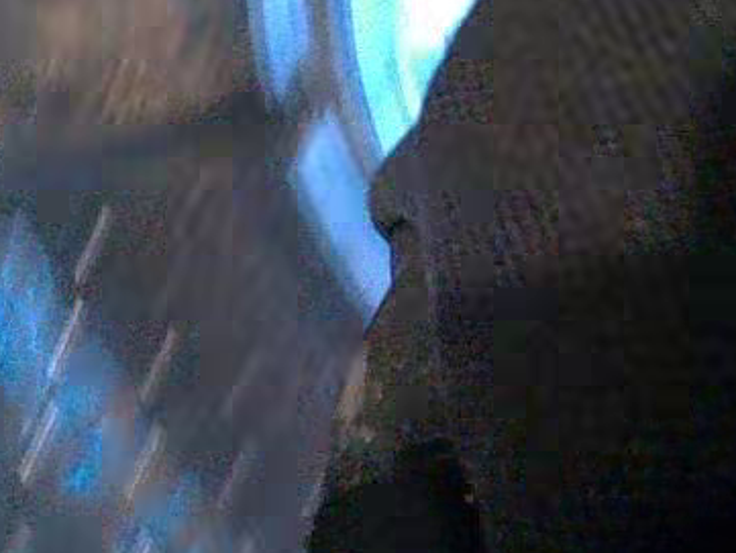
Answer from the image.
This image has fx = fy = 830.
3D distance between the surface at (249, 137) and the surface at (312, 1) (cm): 8.7
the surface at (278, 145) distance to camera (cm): 42.1
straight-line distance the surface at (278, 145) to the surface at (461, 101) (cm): 36.4
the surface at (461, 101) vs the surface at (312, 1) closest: surface at (461, 101)
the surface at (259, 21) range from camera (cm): 43.0
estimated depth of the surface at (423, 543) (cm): 6.4
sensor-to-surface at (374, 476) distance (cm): 6.9
